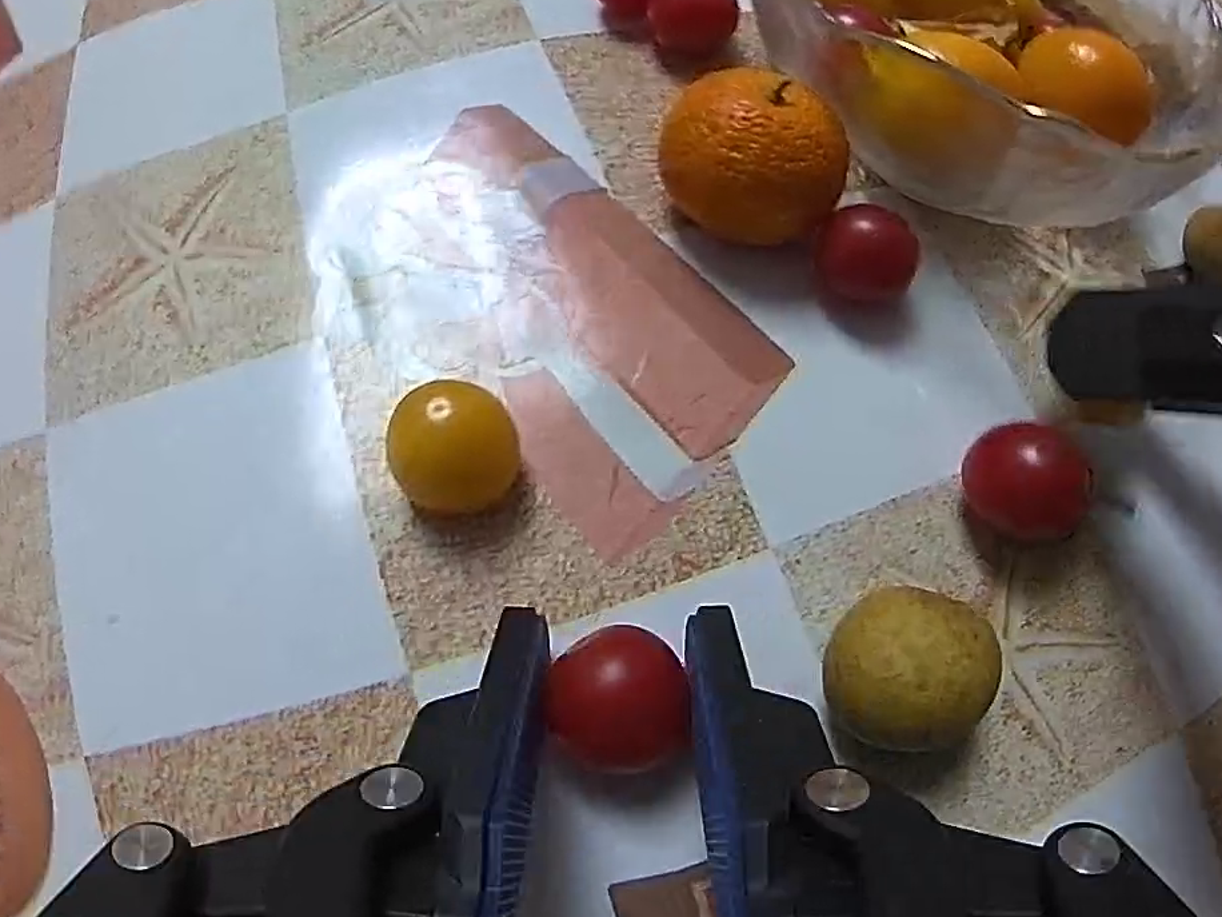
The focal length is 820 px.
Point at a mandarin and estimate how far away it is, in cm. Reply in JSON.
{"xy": [754, 156], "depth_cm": 14.2}
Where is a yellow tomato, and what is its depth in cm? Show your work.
Position in the image: (454, 445)
Edge pixels: (441, 379), (464, 518)
Size in pixels = sqrt((464 - 441)^2 + (518 - 379)^2) = 141 px
Actual size: about 2.3 cm
Depth = focal length * actual size / size in pixels = 820 * 2.3 / 141 = 13.4 cm
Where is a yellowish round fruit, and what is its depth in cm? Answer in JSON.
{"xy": [909, 669], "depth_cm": 10.8}
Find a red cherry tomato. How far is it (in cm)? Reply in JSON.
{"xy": [617, 698], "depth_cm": 11.0}
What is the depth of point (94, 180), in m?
0.167
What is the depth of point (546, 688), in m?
0.114
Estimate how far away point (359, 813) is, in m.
0.073
